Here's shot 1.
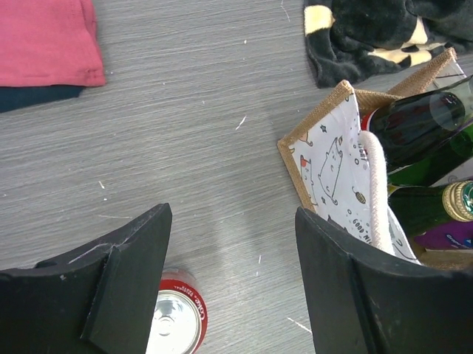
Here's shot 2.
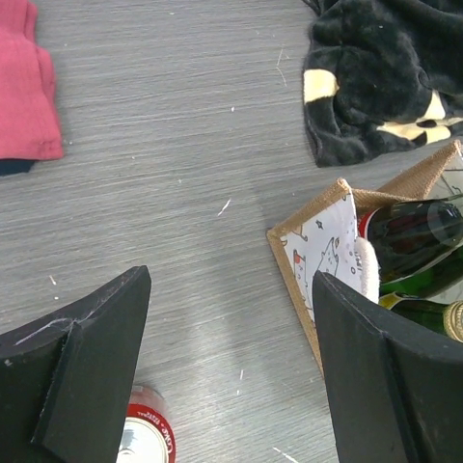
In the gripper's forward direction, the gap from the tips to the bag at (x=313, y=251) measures 0.13 m.
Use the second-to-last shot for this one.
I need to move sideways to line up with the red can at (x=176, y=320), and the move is 0.04 m left.
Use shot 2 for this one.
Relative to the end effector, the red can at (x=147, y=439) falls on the left.
